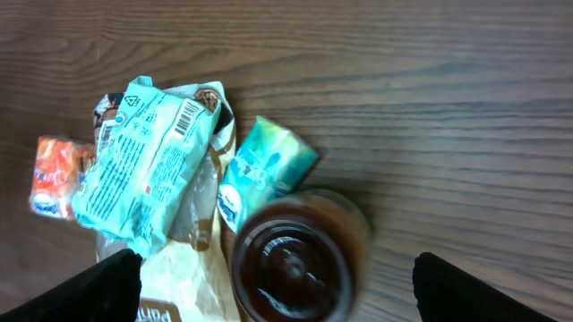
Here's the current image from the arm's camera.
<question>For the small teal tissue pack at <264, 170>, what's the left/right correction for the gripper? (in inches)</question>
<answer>0.5in left.</answer>
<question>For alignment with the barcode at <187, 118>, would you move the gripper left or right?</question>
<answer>Left.</answer>
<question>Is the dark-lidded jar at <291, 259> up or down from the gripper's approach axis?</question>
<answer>Down.</answer>
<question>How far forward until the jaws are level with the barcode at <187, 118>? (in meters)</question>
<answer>Approximately 0.126m.</answer>
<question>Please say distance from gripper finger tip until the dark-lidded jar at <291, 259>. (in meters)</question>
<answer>Approximately 0.037m.</answer>
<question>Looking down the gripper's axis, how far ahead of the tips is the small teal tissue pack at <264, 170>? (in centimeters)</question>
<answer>Approximately 9.4cm.</answer>
